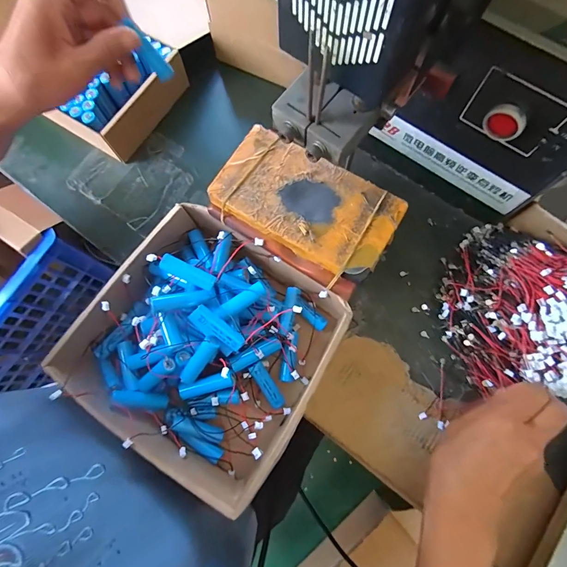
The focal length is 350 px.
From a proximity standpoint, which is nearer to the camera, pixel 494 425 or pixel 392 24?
pixel 392 24

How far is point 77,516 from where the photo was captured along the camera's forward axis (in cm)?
21.7

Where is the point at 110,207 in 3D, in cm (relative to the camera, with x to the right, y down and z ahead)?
(-20.0, -8.8, 40.5)

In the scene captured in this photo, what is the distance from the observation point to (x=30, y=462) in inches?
9.24

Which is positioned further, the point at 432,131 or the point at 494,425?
the point at 432,131

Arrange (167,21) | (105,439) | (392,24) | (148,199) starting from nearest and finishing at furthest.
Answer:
(392,24) < (105,439) < (148,199) < (167,21)

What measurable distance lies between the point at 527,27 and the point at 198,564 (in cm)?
45.0

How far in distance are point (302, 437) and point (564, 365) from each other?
35.3 centimetres

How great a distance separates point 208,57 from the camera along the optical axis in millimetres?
444

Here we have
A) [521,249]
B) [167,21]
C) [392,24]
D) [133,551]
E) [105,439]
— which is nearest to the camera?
[392,24]

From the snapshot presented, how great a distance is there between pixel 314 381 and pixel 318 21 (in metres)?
0.236

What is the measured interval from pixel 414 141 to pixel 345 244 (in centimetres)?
15.6

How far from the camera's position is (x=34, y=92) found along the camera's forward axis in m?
0.255

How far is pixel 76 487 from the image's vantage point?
0.240m

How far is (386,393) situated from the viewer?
1.133 feet

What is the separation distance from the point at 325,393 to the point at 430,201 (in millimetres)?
242

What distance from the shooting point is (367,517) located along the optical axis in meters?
0.924

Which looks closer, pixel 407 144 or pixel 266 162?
pixel 266 162

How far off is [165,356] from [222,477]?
12.1cm

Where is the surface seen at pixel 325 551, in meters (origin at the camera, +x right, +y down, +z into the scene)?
(0.111, 0.709, 0.927)

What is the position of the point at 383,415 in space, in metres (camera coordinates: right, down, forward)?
(0.097, 0.129, 0.341)

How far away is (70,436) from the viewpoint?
0.280m

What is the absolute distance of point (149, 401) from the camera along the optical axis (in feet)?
1.063
